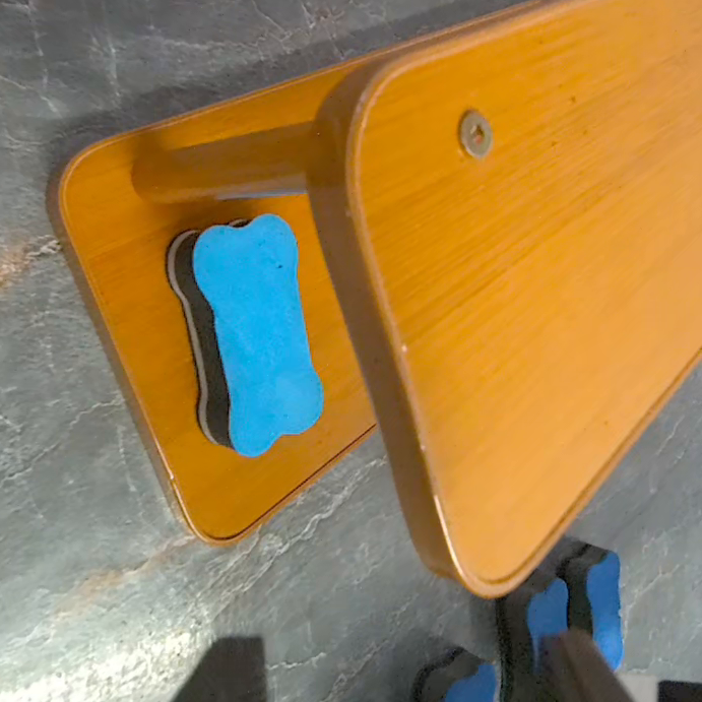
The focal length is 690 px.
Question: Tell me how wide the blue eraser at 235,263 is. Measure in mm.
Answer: 37 mm

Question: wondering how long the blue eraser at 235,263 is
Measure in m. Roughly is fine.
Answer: 0.07 m

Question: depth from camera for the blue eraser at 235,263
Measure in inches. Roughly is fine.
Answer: 9 in

